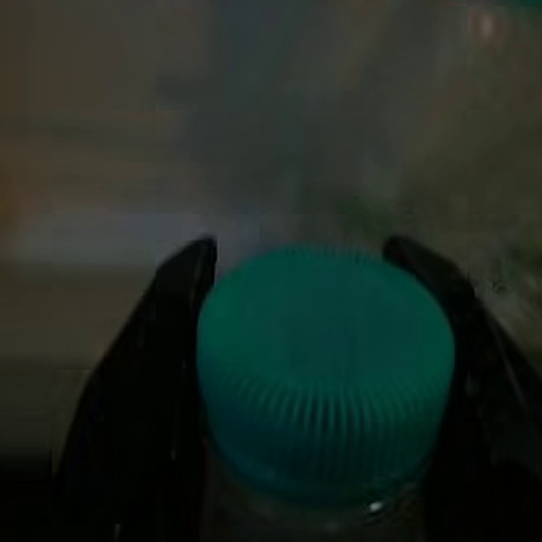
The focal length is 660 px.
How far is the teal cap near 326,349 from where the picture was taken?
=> 6.9 centimetres
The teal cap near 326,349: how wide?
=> 2.6 centimetres
